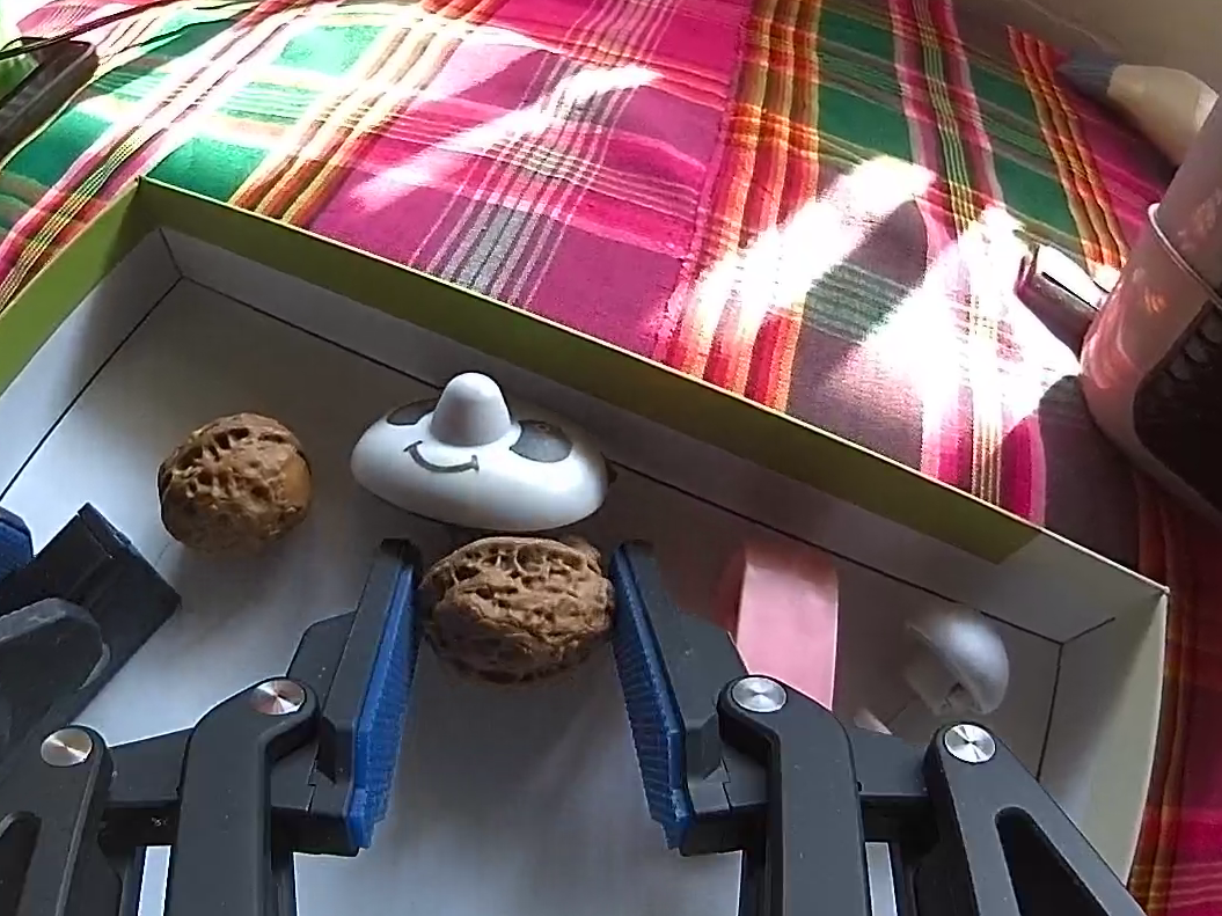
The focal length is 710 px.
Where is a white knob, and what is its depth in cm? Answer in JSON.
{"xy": [960, 654], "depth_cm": 9.8}
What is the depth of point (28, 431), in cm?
13.9
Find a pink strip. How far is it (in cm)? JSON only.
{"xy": [787, 614], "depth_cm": 10.5}
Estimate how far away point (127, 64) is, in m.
0.24
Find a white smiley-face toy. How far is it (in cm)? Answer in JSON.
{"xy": [480, 463], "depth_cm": 11.4}
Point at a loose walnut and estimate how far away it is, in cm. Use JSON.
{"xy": [236, 481], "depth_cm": 11.7}
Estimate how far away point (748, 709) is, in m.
0.07
